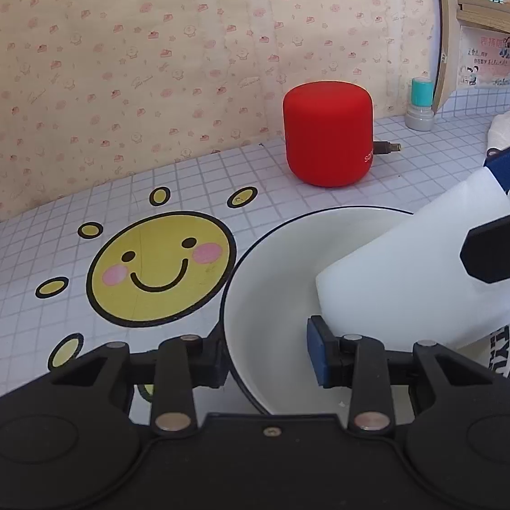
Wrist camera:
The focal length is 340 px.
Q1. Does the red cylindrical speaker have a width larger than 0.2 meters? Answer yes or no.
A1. No

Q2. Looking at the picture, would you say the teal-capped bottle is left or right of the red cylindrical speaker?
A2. Right

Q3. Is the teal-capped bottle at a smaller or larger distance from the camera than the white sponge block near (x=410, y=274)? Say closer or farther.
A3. Farther

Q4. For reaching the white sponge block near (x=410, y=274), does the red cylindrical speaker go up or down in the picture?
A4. Down

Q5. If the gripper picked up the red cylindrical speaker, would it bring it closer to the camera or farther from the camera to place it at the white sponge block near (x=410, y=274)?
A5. Closer

